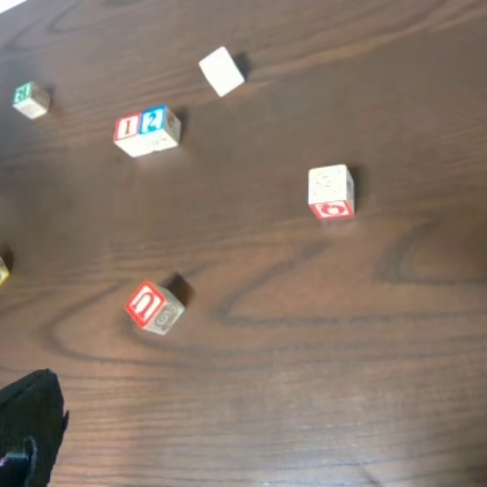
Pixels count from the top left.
Question: Alignment to the plain pale cube located at (223, 75), two components please: lateral and vertical. Report lengths in centimetres.
Answer: left 5cm, then up 4cm

Question: Give the along-axis distance from the fingertip plane to the plain pale cube located at (223, 75). Report lengths in centimetres.
Answer: roughly 40cm

